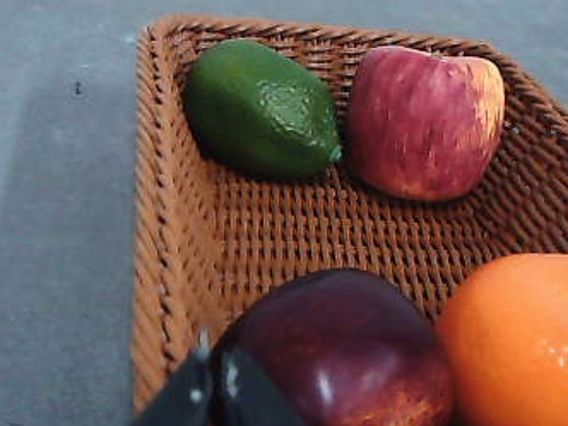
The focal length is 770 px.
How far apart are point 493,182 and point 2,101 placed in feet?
0.870

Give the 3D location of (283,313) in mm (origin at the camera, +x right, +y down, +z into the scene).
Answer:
(0, 28, 213)

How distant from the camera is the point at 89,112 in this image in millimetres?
429

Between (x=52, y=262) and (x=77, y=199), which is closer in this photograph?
(x=52, y=262)

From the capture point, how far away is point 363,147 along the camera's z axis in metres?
0.358

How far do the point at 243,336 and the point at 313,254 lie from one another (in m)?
0.123

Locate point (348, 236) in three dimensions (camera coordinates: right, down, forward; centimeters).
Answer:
(2.9, 1.1, 35.1)

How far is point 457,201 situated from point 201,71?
141 millimetres

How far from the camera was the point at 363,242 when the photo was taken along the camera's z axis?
0.351m

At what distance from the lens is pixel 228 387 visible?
0.110m

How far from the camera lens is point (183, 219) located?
0.887 feet

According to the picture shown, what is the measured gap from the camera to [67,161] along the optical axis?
38.3 cm

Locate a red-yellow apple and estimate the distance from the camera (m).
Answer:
[425, 120], 0.340 m

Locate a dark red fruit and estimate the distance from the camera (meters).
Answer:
[343,368], 0.201 meters

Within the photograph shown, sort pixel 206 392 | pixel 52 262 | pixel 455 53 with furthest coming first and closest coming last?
pixel 455 53 > pixel 52 262 > pixel 206 392

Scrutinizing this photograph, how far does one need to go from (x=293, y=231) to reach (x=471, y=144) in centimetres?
8.6

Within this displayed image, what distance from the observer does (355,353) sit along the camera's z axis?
0.670ft

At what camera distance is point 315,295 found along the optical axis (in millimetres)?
218

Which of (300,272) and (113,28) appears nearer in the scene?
(300,272)
